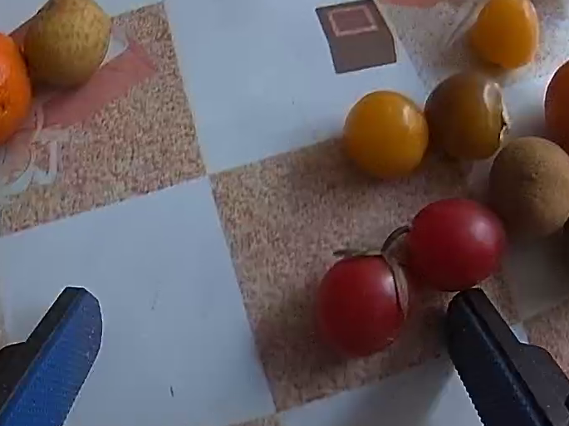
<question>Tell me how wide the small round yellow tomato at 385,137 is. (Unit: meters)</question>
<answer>About 0.021 meters.</answer>
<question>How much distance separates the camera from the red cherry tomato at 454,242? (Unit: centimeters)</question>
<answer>Estimated at 10.7 centimeters.</answer>
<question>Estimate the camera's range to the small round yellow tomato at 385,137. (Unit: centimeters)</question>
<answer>It's 12.1 centimeters away.</answer>
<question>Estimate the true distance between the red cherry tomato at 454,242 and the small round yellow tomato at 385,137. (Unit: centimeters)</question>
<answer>Just about 3.0 centimeters.</answer>
